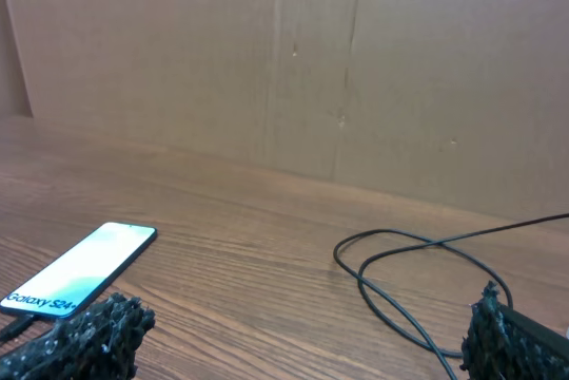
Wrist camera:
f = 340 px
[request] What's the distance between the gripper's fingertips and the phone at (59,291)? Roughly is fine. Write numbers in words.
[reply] Thirty-five centimetres
